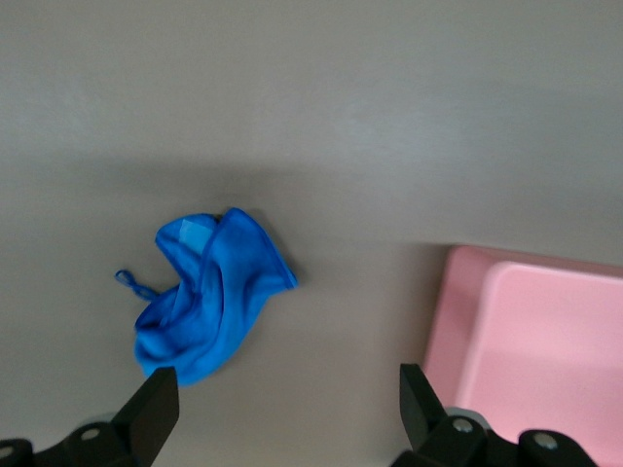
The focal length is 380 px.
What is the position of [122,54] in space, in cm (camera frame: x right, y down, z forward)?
(-16.1, -15.1, 31.3)

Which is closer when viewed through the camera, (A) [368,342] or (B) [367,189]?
(B) [367,189]

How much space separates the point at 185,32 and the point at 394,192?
0.729 feet

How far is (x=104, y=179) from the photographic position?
33.5cm

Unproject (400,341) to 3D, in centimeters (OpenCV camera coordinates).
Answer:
(8.5, 10.5, 36.8)

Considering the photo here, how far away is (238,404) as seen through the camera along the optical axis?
383mm

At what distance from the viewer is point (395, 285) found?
356 millimetres

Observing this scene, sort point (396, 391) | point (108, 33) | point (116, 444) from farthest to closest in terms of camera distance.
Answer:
point (396, 391) > point (108, 33) > point (116, 444)

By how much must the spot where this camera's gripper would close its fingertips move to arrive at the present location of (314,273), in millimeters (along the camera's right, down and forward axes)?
(12, -23, 190)

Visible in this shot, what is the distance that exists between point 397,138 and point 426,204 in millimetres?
65

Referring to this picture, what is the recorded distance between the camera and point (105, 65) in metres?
0.314

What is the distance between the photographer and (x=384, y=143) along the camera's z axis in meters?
0.328

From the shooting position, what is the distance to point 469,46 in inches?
12.26

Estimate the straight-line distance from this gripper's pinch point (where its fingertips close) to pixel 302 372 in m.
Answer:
0.225

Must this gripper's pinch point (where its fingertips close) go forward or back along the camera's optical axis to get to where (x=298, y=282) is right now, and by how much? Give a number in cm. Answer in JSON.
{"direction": "forward", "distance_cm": 19.2}

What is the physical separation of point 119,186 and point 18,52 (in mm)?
133

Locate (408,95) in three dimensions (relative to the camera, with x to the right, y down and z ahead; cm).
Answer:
(8.0, -11.9, 32.0)

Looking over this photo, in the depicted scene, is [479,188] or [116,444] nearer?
[116,444]

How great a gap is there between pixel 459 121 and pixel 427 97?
3.5 cm

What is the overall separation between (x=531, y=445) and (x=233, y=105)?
30.7cm

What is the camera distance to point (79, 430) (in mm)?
104

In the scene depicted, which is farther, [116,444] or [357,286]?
[357,286]

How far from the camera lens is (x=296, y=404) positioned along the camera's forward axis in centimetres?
38.3

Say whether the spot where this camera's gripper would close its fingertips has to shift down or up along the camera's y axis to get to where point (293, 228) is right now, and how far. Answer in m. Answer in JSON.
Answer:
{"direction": "up", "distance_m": 0.066}

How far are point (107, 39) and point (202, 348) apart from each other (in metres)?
0.276

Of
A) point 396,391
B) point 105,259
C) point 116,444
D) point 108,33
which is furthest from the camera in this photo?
point 396,391

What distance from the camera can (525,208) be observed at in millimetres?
340
